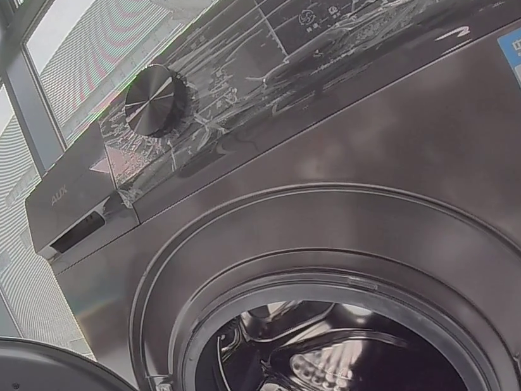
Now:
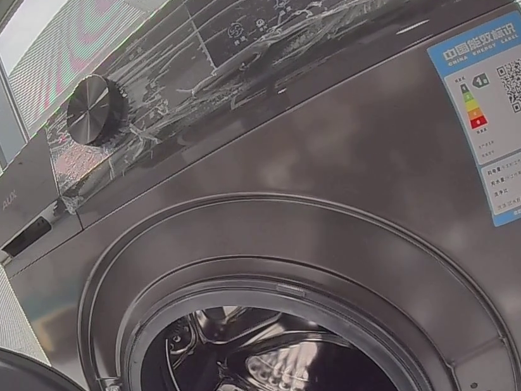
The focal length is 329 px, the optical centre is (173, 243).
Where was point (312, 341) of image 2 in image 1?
[357, 339]
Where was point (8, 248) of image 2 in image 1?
[57, 244]
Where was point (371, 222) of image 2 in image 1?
[445, 212]
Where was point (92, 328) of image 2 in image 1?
[144, 325]
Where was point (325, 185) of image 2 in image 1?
[399, 175]
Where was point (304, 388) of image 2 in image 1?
[348, 388]
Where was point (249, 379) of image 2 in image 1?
[293, 378]
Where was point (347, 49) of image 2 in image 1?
[420, 38]
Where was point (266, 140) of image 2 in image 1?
[339, 129]
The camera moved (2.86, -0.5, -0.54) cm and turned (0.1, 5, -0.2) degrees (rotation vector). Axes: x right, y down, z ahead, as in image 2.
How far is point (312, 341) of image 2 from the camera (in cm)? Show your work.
Same point in image 1: (357, 339)
Lens distortion: too large to triangulate
Estimated depth ≈ 53.5 cm
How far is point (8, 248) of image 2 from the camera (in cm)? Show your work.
Same point in image 1: (57, 244)
Lens distortion: too large to triangulate
Estimated depth ≈ 40.1 cm
